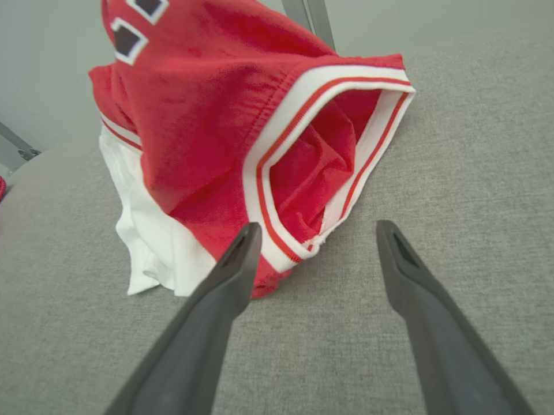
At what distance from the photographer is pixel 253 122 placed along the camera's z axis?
13.2 centimetres

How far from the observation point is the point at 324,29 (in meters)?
0.543

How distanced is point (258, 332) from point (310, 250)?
54mm

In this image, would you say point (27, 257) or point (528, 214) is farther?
point (27, 257)

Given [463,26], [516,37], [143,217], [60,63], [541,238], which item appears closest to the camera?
[541,238]

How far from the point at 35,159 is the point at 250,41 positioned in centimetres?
52.6

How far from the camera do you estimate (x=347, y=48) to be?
0.559 metres

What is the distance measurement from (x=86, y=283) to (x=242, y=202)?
6.24 inches

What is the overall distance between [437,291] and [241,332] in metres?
0.111

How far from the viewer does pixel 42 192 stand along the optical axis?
372 mm

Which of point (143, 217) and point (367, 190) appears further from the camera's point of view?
point (143, 217)

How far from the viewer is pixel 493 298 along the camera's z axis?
115 mm

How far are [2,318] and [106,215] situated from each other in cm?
11.4

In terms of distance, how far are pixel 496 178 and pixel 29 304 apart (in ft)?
1.144

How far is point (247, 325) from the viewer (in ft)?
0.505

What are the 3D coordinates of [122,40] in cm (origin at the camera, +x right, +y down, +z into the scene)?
(-5.7, -6.2, 10.9)

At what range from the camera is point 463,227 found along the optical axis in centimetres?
13.8

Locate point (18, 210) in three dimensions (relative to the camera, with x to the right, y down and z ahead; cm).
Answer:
(-31.7, 0.3, 37.0)

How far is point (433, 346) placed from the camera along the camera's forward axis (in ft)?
0.201

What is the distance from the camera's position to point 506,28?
0.243 m

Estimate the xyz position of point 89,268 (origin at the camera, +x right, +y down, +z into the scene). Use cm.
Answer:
(-14.6, 4.8, 23.5)

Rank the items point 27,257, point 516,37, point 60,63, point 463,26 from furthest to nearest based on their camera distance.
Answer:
1. point 60,63
2. point 463,26
3. point 27,257
4. point 516,37

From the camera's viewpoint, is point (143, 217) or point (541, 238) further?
point (143, 217)
